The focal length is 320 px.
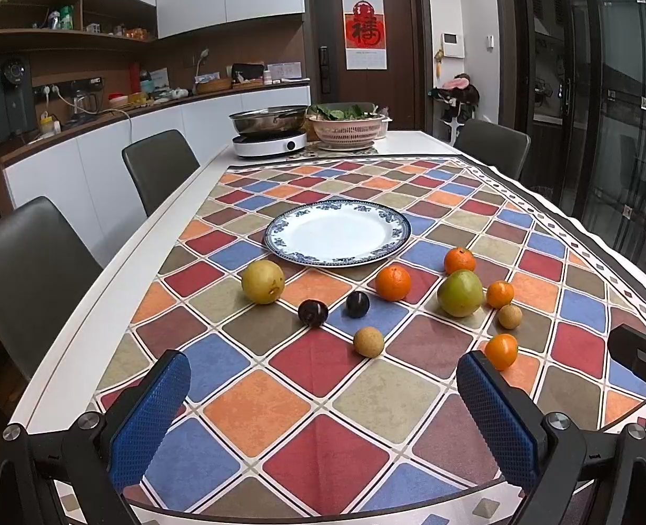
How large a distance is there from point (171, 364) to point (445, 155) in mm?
1017

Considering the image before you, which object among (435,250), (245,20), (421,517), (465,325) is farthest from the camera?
(245,20)

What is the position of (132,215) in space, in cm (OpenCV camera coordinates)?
(-87.3, -21.4, 129.5)

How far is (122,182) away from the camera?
3.966ft

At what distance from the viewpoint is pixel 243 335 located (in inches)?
12.54

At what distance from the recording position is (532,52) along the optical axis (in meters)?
1.431

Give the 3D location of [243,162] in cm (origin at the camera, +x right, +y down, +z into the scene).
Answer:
(-24.9, -31.1, 95.9)

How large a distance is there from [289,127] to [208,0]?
153.6 centimetres

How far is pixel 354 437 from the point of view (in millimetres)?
216

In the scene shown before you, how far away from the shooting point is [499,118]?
1.768 m

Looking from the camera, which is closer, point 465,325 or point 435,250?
point 465,325

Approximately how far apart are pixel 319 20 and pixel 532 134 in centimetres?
179.2

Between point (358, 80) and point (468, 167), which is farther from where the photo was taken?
point (358, 80)

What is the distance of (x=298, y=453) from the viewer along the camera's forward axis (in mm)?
206

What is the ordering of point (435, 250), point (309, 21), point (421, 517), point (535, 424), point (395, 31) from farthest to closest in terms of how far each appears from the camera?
point (395, 31), point (309, 21), point (435, 250), point (421, 517), point (535, 424)

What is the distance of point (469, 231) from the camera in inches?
18.84

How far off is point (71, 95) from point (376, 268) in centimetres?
179.8

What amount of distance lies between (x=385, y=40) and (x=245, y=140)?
1951mm

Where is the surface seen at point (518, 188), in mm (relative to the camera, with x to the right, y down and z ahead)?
(469, -177, 660)

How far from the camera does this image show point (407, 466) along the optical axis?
0.189 m

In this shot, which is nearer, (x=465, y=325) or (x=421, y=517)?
(x=421, y=517)

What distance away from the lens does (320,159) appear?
0.913m

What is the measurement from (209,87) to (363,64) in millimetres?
1201
